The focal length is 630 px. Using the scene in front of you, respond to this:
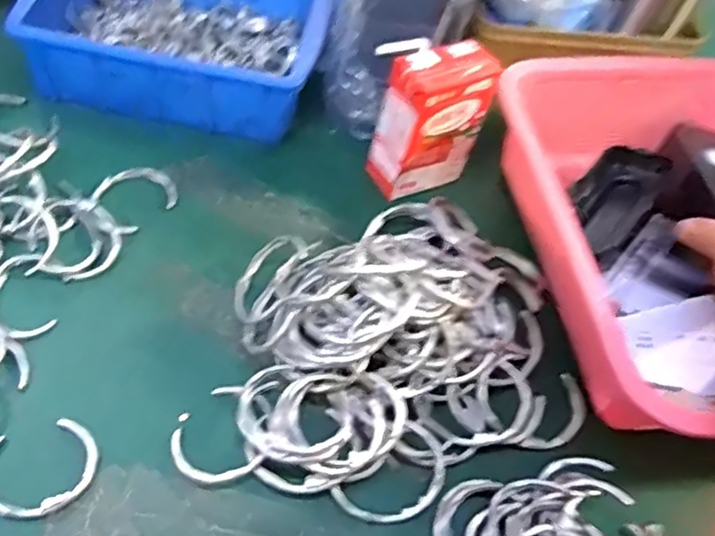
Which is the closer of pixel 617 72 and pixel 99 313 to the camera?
pixel 99 313

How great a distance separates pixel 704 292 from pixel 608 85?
17.6 cm

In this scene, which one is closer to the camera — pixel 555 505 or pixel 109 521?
pixel 109 521

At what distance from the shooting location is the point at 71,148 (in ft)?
1.62

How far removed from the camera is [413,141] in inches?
19.02

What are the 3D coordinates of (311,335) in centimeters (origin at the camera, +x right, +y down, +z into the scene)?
(-2.9, 4.1, 37.8)

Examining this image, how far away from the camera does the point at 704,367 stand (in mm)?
455

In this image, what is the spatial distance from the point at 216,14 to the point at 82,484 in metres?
0.45

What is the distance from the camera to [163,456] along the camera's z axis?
0.37 m

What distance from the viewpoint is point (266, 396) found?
401mm

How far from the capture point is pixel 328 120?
1.872 ft

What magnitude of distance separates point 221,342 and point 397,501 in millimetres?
150

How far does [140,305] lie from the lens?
0.43 m

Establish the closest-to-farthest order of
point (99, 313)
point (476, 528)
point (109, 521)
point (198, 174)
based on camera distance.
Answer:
point (109, 521) < point (476, 528) < point (99, 313) < point (198, 174)

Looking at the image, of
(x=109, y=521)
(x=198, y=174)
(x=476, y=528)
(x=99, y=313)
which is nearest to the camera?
(x=109, y=521)

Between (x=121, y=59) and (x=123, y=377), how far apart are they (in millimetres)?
256

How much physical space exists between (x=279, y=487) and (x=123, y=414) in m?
0.11

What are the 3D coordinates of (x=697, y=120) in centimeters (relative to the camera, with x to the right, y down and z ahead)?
(26.5, -11.6, 57.0)

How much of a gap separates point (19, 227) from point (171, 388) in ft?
0.55

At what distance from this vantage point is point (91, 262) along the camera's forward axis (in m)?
0.43

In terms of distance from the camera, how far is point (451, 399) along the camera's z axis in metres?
0.42

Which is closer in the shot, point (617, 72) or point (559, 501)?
point (559, 501)

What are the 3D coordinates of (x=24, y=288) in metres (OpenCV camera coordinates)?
(-0.234, 0.014, 0.413)
